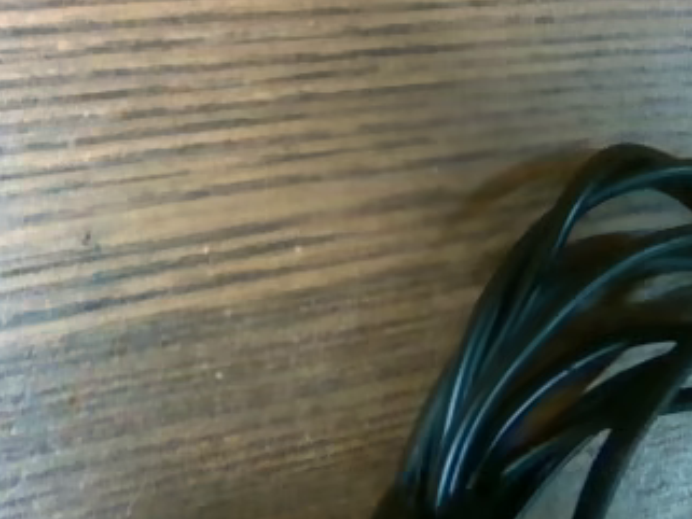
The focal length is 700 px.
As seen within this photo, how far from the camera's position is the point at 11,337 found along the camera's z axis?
0.305ft

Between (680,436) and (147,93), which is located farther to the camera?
(680,436)

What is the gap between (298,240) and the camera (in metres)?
0.099

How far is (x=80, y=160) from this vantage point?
0.093 metres

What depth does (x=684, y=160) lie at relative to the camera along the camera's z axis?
105 mm

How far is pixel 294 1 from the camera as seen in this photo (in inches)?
3.77

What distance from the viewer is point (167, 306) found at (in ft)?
0.315

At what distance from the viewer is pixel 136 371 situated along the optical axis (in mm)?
96

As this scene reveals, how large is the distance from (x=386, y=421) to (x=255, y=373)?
21 mm

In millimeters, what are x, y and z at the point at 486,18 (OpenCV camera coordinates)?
(21, -35, 101)

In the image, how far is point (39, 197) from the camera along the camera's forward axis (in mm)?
92

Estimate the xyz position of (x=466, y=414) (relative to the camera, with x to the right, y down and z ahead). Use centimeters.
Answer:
(1.7, 2.2, 9.8)

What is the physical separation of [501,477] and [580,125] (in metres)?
0.055

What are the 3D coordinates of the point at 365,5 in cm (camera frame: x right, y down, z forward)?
(0.3, -3.5, 9.8)

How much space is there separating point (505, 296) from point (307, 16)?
4.8 centimetres

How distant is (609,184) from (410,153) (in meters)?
0.031

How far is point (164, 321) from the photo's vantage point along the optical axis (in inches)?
3.79

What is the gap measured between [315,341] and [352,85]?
0.036 meters

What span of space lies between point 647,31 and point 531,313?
0.049 metres
